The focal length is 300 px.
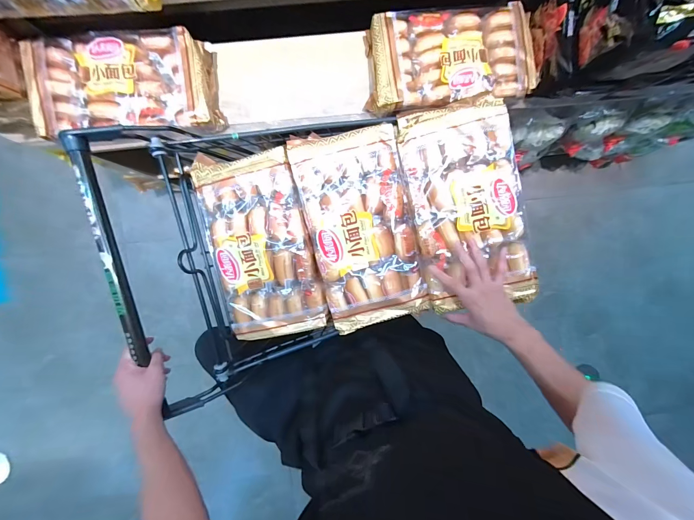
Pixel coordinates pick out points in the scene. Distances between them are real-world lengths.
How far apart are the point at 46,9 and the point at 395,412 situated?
826 millimetres

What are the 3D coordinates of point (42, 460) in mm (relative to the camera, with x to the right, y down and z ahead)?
(-1552, 1026, 1524)

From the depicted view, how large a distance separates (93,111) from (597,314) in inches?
85.27

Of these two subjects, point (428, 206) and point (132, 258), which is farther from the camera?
point (132, 258)

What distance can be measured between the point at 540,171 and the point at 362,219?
1.375 m

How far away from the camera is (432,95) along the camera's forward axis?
0.627 m

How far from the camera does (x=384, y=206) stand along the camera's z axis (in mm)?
541

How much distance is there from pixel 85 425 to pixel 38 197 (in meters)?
1.190

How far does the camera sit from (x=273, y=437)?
534 millimetres

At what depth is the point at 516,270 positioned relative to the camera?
534mm

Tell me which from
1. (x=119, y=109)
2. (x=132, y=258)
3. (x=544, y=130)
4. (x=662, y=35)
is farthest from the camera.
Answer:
(x=132, y=258)

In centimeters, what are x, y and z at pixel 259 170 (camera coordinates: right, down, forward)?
(-15.7, -16.0, 53.3)

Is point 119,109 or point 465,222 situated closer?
point 465,222

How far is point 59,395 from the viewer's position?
1528mm

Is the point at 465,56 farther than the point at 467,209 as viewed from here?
Yes

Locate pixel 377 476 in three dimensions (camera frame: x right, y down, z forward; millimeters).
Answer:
(26, 188, 260)

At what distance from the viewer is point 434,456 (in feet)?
0.847

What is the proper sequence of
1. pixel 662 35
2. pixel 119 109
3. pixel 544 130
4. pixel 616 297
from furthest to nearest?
pixel 616 297 > pixel 544 130 > pixel 119 109 > pixel 662 35

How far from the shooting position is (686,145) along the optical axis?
1.443 m

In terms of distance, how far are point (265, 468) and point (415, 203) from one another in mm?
1399

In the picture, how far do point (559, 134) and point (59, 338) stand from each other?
2.343 meters

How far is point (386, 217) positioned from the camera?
543 millimetres

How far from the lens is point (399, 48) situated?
2.023 feet
